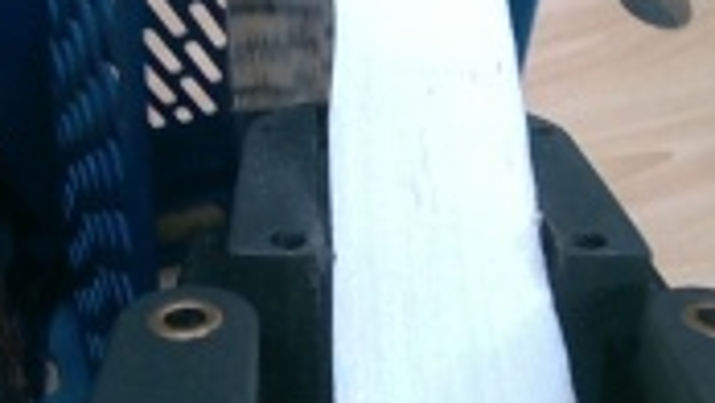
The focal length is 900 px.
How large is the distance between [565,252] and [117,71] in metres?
0.105

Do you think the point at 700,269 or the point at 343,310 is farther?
the point at 700,269

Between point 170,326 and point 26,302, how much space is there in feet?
0.858

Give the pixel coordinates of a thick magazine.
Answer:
(425, 252)

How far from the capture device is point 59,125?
272 mm

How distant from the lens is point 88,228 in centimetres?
25.9

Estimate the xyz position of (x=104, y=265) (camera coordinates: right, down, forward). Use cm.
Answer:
(-6.7, 1.7, 23.5)

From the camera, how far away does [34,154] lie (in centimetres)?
31.1

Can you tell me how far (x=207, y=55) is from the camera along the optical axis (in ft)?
1.025

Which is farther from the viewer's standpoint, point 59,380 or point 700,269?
point 700,269

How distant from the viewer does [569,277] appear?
8.2cm

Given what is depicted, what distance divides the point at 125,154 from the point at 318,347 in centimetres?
10.7

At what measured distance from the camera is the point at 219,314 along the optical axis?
0.235 ft

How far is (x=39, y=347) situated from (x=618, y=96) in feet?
1.052

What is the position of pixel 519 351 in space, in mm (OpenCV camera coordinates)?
(14, 13, 80)

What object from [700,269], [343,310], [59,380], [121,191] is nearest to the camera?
[343,310]

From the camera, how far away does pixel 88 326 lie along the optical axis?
12.30 inches

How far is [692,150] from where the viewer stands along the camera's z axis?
47.3 cm
